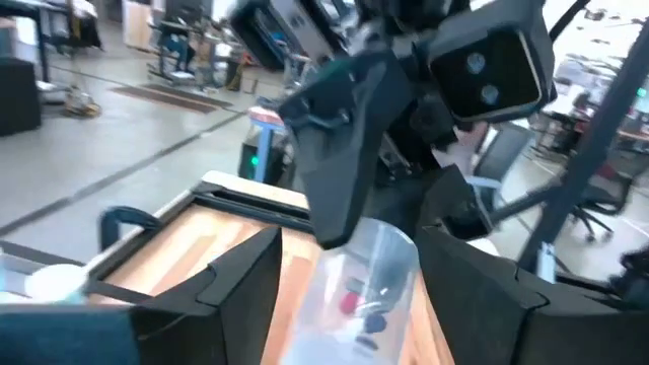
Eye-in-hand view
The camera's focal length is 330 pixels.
What left-right shift would put the TCP in line with the white bottle at (355, 309) in centimeters? Answer in a sentence. Answer: I'd say 0.1 centimetres to the left.
In camera terms, does the TCP go up or down to point at the white bottle at (355, 309)? Answer in a sentence. Answer: The answer is down.
